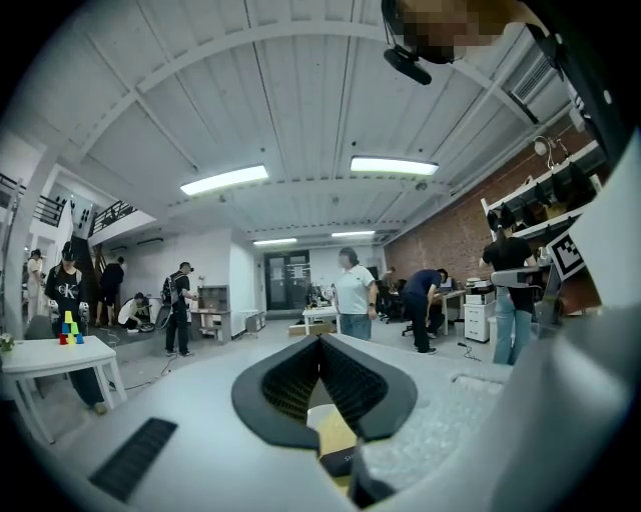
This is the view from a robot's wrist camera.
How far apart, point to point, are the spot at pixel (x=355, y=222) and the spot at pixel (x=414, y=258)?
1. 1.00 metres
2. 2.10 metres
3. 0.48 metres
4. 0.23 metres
2. 2.10 metres
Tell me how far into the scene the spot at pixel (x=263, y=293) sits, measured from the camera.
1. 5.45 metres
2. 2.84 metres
1. 5.45 metres
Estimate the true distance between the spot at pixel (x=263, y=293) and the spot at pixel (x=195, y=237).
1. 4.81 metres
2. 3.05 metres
2. 3.05 metres
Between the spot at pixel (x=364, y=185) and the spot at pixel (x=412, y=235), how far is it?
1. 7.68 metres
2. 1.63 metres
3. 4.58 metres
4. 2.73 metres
4. 2.73 metres
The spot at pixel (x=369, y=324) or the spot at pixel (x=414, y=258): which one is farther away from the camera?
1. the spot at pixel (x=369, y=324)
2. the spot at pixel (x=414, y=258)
2. the spot at pixel (x=414, y=258)
